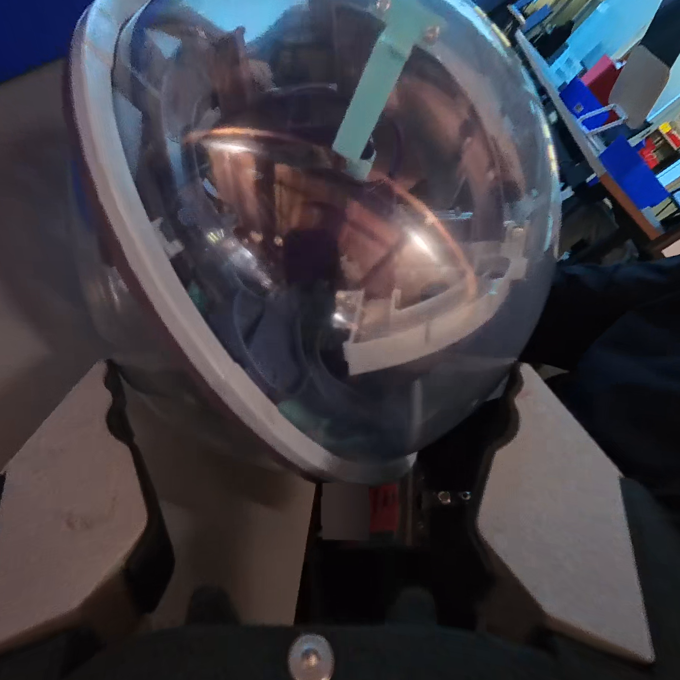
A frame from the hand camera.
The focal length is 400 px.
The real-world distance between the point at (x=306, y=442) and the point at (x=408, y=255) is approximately 5.0 cm.
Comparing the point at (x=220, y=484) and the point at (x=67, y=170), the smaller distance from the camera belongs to the point at (x=220, y=484).
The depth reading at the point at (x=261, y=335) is 8.8 cm.
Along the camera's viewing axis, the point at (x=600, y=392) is 33.0 cm out.
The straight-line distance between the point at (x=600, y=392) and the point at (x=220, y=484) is 30.9 cm.
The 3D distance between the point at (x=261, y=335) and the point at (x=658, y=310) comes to 39.6 cm.
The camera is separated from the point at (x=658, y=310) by 36.1 cm.
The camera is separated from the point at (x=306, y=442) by 9.1 cm.
